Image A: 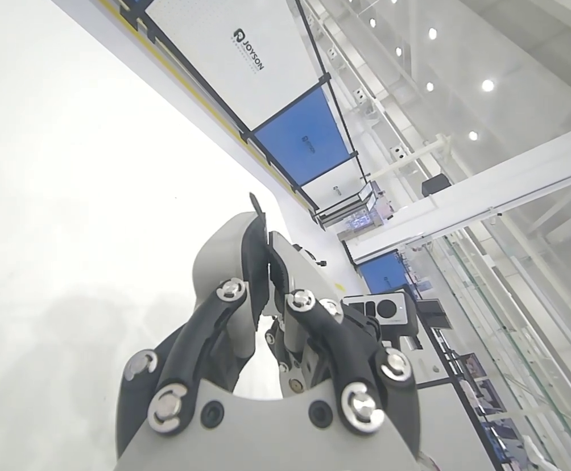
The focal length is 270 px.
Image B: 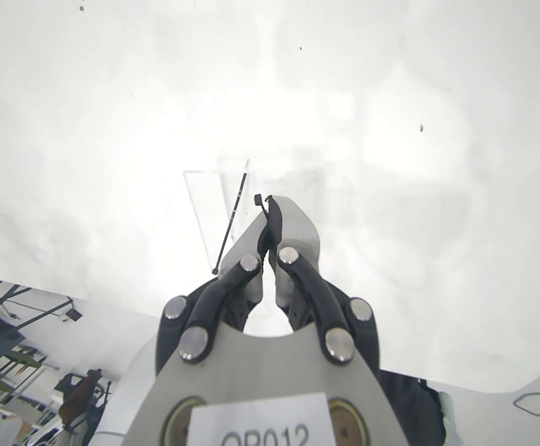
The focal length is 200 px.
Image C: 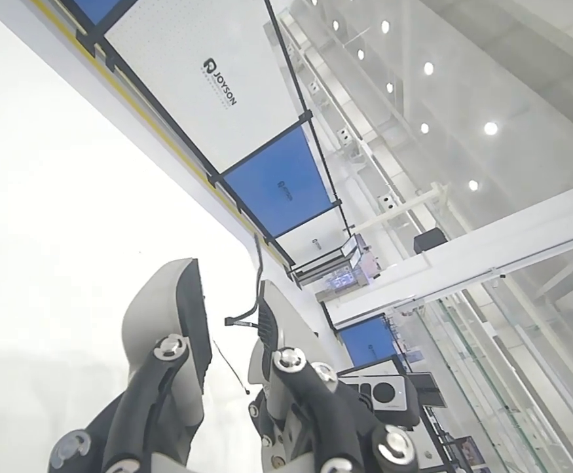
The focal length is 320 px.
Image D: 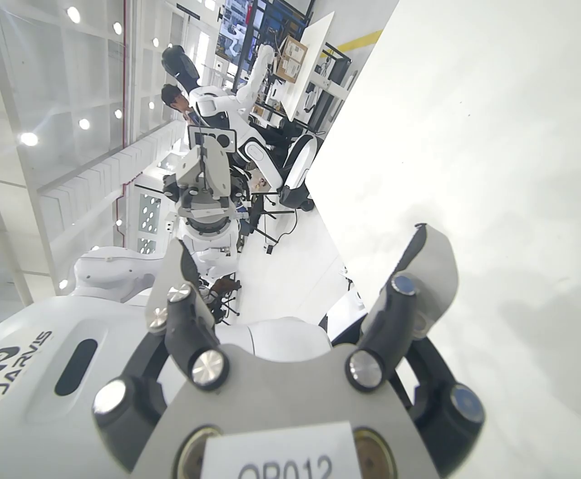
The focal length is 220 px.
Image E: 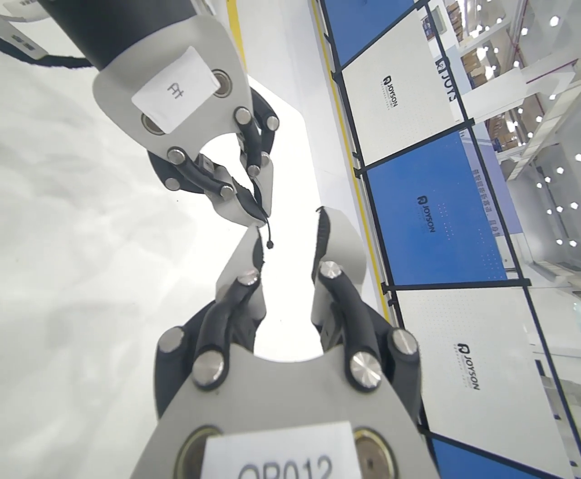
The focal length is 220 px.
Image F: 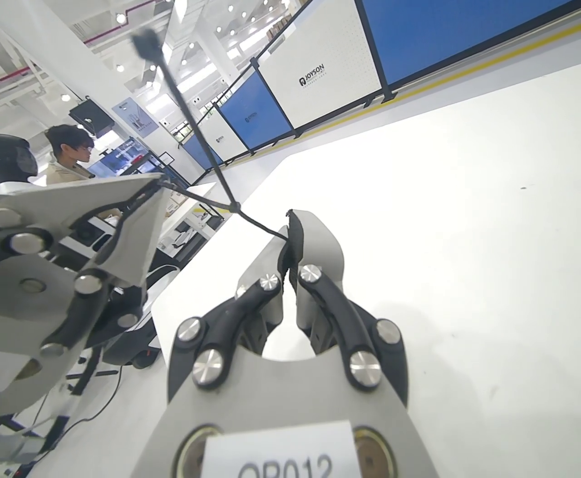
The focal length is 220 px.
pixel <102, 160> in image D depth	160.7 inches
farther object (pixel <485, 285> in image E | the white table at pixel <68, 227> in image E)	Pixel <485, 285> in image E
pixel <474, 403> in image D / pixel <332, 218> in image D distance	16.2 inches
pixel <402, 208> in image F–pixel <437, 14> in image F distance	84.8 inches
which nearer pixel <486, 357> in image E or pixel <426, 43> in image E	Pixel <486, 357> in image E
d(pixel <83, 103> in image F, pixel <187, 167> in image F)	65.4 inches
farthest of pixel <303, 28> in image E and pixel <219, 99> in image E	Pixel <303, 28> in image E
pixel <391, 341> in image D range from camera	2.5 inches
